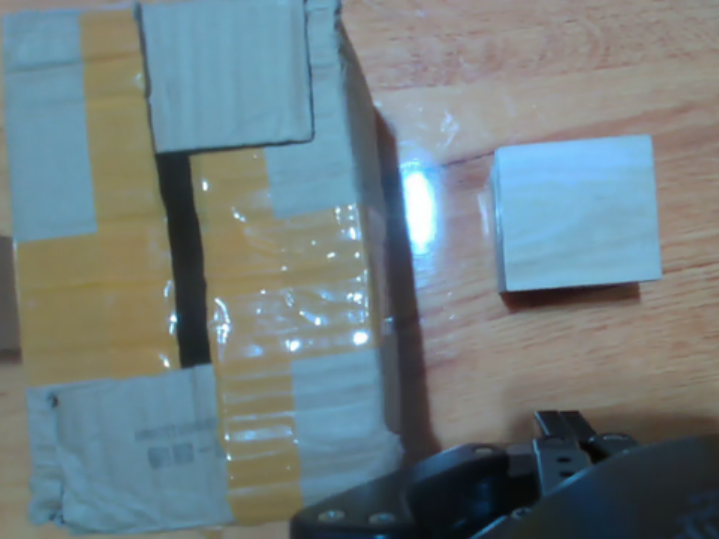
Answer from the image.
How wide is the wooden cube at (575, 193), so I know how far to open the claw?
2.5 inches.

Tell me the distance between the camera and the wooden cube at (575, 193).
10.5 inches.

